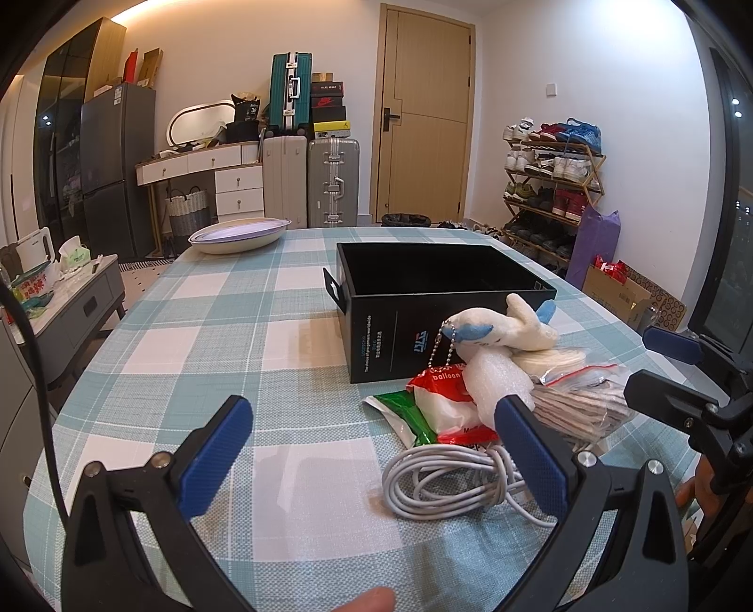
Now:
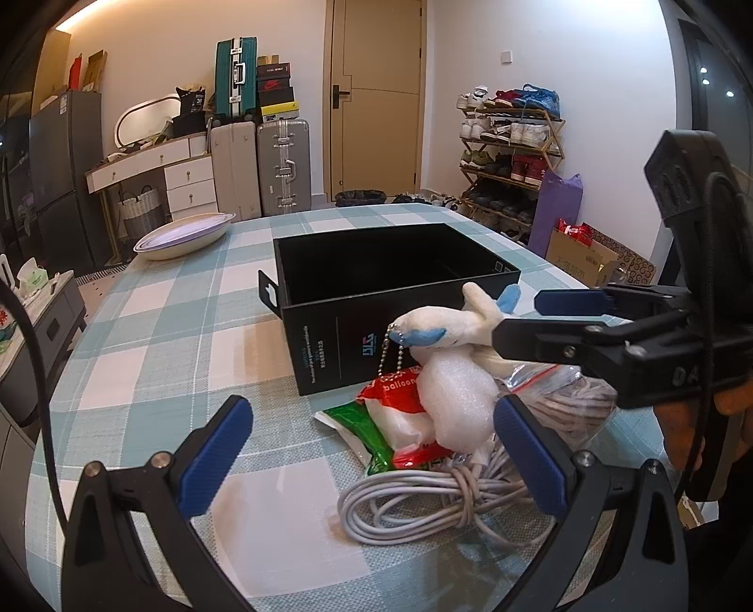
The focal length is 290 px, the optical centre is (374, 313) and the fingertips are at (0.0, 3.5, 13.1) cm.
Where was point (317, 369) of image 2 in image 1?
[372, 358]
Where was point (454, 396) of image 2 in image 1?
[497, 381]
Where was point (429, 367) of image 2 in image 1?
[475, 360]
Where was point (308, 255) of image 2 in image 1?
[368, 259]
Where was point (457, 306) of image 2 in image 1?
[502, 312]
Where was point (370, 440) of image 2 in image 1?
[416, 422]
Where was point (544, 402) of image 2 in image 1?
[571, 396]
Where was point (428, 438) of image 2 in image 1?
[470, 422]
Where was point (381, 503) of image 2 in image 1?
[423, 476]
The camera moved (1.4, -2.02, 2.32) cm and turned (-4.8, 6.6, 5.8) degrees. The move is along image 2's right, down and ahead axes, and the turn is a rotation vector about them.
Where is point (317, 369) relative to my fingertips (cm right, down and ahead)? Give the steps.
In image 1: (372, 358)
Lens distortion: small
Corrected for the turn = (372, 358) rotated by (4.8, -6.6, -5.8) degrees = (342, 335)
Disparity in y = 335 - 369 = -34 px
Pixels from centre = 335 - 313 = 22 px
Depth = (focal length * move down - pixels from centre * move ahead) / disparity = (290 * (-2.02) - 22 * 2.32) / (-34) = (-585.8 - 51.04) / (-34) = -636.84 / (-34) = 18.7 cm
Right of the camera ≈ -3.8 cm
Down from the camera ≈ 3.7 cm
Offset = (right, down, depth) - fingertips = (-3.8, 3.7, 18.7) - (0.0, 3.5, 13.1) = (-3.8, 0.2, 5.6) cm
If I closed now, would that point be between the fingertips? no
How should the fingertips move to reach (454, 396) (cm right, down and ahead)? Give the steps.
In image 1: (497, 381)
Lens distortion: small
Corrected for the turn = (497, 381) rotated by (4.8, -6.6, -5.8) degrees = (463, 343)
Disparity in y = 343 - 396 = -53 px
Pixels from centre = 343 - 313 = 30 px
Depth = (focal length * move down - pixels from centre * move ahead) / disparity = (290 * (-2.02) - 30 * 2.32) / (-53) = (-585.8 - 69.6) / (-53) = -655.4 / (-53) = 12.4 cm
Right of the camera ≈ 3.6 cm
Down from the camera ≈ 3.8 cm
Offset = (right, down, depth) - fingertips = (3.6, 3.8, 12.4) - (0.0, 3.5, 13.1) = (3.6, 0.3, -0.7) cm
If I closed now, would that point be between the fingertips? maybe
